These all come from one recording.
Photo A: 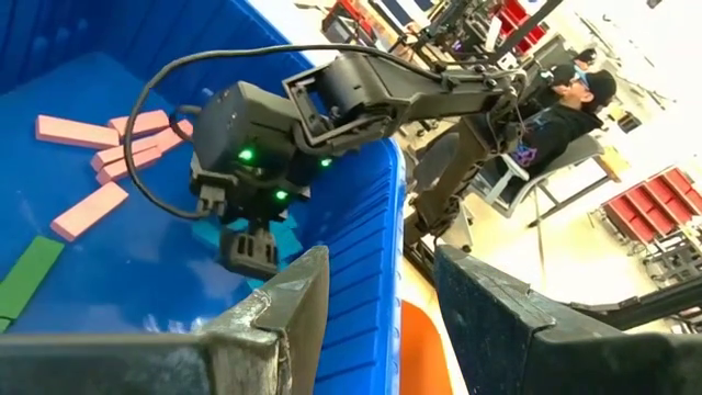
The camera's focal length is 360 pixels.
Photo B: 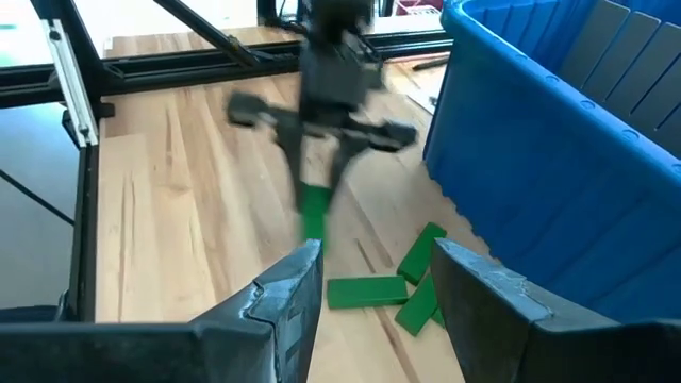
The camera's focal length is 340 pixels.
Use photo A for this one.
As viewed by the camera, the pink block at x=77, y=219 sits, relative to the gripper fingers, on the left.
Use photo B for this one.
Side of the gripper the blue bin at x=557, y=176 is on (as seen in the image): right
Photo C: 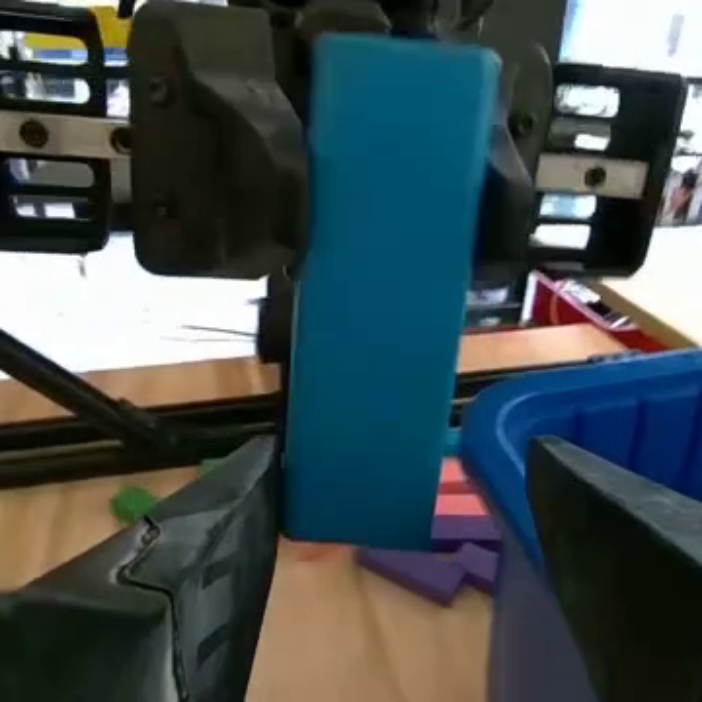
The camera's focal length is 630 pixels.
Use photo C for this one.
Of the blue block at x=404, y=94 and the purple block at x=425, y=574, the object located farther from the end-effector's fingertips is the purple block.
